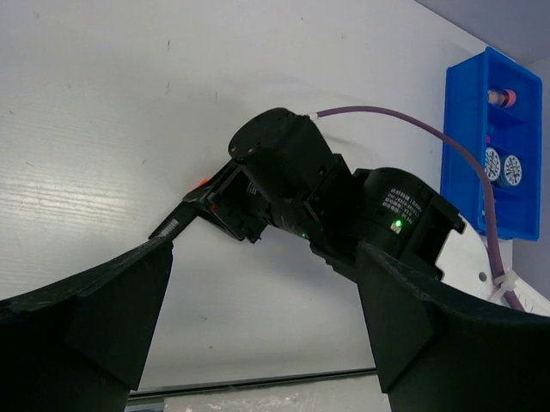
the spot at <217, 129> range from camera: 461 mm
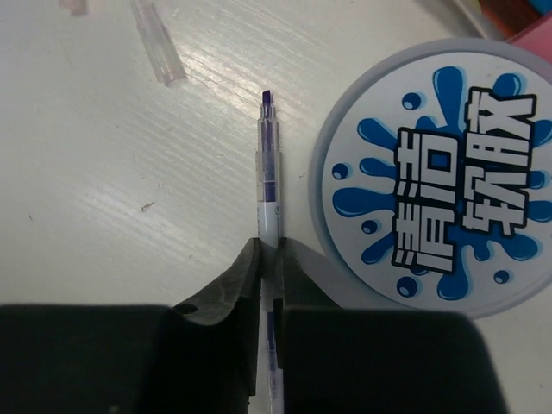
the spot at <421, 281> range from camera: 78 mm
